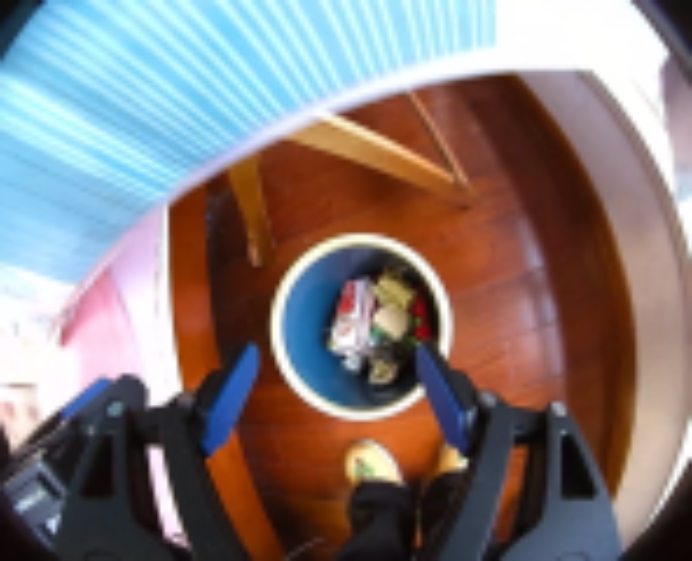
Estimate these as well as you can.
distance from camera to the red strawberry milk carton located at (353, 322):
41.9 centimeters
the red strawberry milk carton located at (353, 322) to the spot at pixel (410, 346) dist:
10.0 centimeters
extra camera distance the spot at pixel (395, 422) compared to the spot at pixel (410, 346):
7.9 centimeters
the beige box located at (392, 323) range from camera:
40.9 centimeters
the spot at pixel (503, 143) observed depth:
48.7 centimeters
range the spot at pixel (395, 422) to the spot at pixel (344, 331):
24.9 centimeters
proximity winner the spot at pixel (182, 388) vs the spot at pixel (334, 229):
the spot at pixel (182, 388)
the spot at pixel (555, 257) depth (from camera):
41.5 centimeters
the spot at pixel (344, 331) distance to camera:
41.7 centimeters
